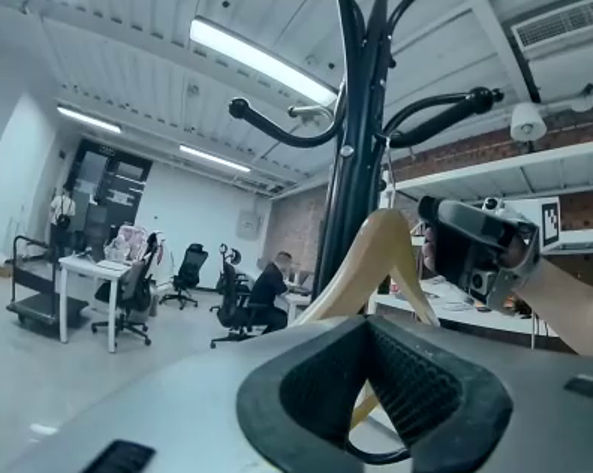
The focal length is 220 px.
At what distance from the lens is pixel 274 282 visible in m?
2.727

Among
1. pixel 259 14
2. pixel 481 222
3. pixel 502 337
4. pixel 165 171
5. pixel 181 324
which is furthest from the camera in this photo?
pixel 165 171

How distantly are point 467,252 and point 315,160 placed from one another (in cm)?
386.3

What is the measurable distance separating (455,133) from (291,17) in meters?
1.795

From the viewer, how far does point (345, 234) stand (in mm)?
198

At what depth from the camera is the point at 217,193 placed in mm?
5188

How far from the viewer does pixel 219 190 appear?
17.048ft

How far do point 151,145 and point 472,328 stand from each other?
5.575 meters

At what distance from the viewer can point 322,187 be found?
3.833m

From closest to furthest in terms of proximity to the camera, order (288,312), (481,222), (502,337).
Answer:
(481,222), (502,337), (288,312)

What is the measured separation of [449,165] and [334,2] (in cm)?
173.4

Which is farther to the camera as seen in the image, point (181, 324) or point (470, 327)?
point (181, 324)

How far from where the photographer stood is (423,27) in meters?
0.959

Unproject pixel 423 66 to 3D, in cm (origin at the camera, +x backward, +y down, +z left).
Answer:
(-135.2, -142.2, -97.7)

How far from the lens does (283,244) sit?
4.680m

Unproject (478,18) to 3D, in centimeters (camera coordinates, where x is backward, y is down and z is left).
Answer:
(-65.5, -126.7, -95.9)

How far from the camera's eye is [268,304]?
106.56 inches

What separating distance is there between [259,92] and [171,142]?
295.4 cm

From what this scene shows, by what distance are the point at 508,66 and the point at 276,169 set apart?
391.9cm

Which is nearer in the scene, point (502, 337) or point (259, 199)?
point (502, 337)

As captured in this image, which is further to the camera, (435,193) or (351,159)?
(435,193)

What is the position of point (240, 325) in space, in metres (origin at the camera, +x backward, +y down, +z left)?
(-2.574, 0.999, 0.653)

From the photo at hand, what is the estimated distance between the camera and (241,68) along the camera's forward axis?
195.3cm
